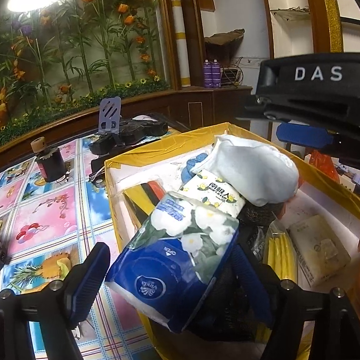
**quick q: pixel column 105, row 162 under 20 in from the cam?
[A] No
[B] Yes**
B

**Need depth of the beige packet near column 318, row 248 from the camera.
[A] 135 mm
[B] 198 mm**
A

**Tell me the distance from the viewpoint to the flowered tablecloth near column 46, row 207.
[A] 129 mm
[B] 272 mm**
B

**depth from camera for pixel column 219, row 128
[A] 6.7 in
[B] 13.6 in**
B

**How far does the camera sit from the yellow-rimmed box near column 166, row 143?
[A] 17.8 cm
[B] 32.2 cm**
B

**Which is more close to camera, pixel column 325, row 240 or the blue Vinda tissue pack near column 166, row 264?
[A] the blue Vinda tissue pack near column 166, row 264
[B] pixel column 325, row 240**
A

